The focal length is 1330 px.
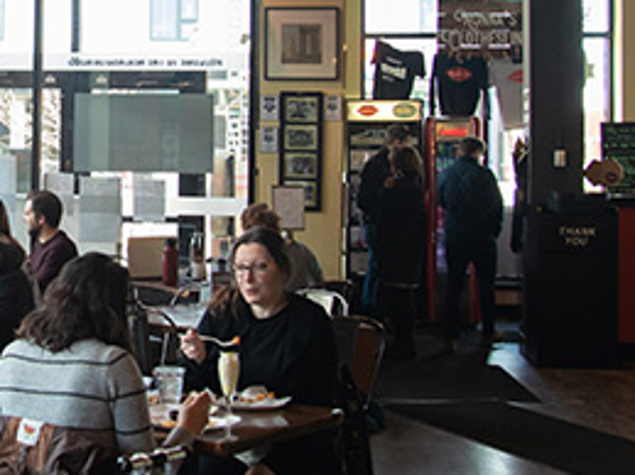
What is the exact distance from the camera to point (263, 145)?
511 inches

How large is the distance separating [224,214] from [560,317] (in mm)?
2789

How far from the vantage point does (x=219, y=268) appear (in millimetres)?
8192

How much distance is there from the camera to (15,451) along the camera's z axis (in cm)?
327

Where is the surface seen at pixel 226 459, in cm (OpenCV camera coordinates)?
(-28, 69, 414)

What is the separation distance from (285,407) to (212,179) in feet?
19.2

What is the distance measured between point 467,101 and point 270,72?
90.0 inches

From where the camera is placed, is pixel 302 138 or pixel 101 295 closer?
pixel 101 295

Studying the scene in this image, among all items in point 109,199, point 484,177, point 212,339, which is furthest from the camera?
point 484,177

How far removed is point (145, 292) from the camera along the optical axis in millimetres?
7464

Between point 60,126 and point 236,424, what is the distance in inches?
250

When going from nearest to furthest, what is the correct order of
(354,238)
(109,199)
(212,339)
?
(212,339), (109,199), (354,238)

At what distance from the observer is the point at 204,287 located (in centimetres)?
818

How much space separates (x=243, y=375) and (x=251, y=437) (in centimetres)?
69

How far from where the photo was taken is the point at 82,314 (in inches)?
135

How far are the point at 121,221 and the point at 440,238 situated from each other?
4.73 metres

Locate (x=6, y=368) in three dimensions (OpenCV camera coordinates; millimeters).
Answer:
(-815, 346, 3423)

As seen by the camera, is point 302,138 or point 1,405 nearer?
point 1,405

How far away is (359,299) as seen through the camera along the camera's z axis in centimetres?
1325

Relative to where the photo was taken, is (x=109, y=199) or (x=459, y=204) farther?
(x=459, y=204)

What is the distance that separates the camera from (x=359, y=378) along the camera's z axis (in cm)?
567

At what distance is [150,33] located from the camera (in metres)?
9.98

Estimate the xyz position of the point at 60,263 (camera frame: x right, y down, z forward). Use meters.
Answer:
(-1.30, 0.13, 6.62)
